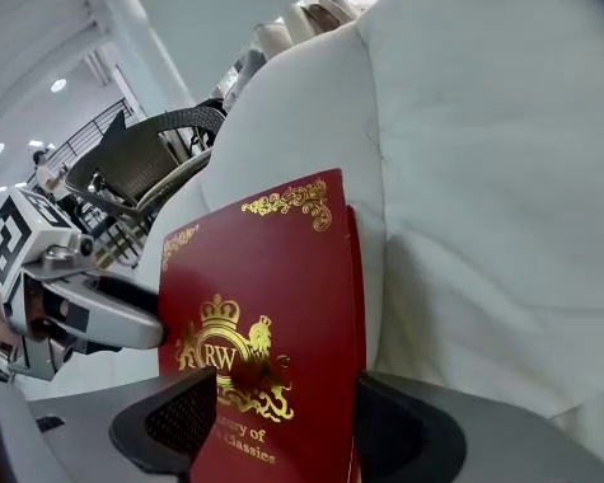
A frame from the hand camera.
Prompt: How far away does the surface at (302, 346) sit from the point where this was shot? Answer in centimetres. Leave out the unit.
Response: 7.9

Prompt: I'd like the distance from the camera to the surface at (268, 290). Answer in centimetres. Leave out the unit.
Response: 9.4

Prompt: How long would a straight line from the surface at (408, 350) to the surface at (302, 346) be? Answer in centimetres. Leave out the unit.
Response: 8.4

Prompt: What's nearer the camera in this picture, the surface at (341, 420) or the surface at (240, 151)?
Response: surface at (341, 420)

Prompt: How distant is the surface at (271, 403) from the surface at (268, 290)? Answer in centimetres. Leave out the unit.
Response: 6.0

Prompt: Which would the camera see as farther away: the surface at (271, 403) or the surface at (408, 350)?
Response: surface at (408, 350)

